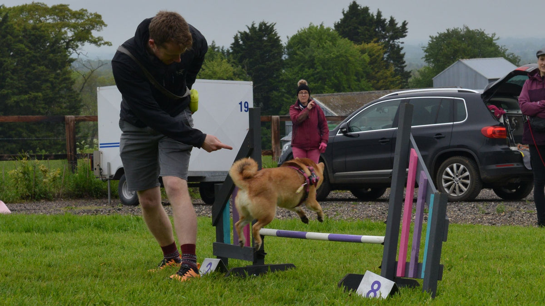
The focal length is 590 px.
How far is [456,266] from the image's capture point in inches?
179

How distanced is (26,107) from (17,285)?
48.8 m

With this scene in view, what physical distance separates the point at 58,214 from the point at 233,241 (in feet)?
14.2

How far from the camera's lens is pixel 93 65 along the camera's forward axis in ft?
184

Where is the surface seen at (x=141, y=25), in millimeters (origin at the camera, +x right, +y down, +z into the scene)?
(-880, -864, 4004)

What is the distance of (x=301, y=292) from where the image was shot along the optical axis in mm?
3609

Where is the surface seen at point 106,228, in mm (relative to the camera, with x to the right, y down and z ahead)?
(-1961, 888, 6996)

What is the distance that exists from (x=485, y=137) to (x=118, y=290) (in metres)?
7.08

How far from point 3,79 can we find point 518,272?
4986 centimetres

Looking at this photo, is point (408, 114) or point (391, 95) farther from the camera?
point (391, 95)

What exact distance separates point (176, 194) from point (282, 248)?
1.79m

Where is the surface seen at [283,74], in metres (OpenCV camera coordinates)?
(1.36, -9.63, 72.75)

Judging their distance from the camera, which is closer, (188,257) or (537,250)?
(188,257)

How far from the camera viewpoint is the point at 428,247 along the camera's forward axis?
3447 millimetres

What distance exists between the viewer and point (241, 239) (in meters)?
4.12

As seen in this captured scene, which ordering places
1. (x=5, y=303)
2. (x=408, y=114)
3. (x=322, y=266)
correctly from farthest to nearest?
(x=322, y=266), (x=408, y=114), (x=5, y=303)

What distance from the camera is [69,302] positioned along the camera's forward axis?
3.25m

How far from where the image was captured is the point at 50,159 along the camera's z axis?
1256cm

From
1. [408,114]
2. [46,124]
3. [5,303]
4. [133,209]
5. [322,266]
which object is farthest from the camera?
[46,124]

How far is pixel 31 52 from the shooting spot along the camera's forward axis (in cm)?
4925

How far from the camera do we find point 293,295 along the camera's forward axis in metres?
3.51

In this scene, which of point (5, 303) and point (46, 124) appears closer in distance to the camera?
point (5, 303)

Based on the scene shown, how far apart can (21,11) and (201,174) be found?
51548 mm
